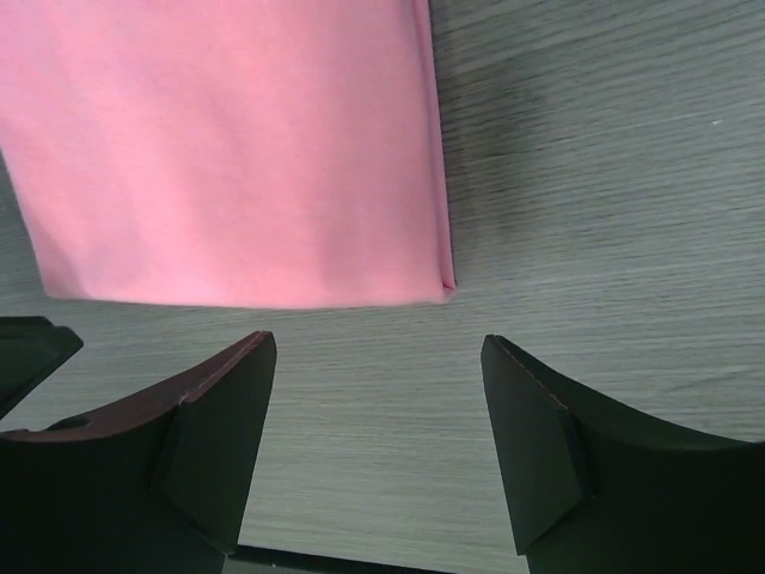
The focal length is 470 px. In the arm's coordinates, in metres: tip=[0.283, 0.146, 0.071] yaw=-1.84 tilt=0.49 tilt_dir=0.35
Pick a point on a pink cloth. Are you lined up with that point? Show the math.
Pink cloth: at (208, 152)
Spot straight below the gripper: (409, 284)
Offset right in the picture ~ -0.085 m
Offset up in the picture ~ 0.046 m
Picture right, in the arm's axes = (cos(yaw), sin(yaw)) = (cos(-1.84), sin(-1.84)) = (-0.266, -0.964)
Picture up, in the arm's axes = (-sin(yaw), cos(yaw)) = (0.964, -0.266)
Move = offset right * picture right + offset up * picture up = -0.085 * (-0.266, -0.964) + 0.046 * (0.964, -0.266) = (0.067, 0.070) m
Target = tip + move = (0.283, 0.146) + (0.067, 0.070) = (0.350, 0.216) m
Distance to move = sqrt(0.067**2 + 0.070**2) = 0.097 m
Lined up (within 0.02 m)? 0.097 >= 0.02, so no
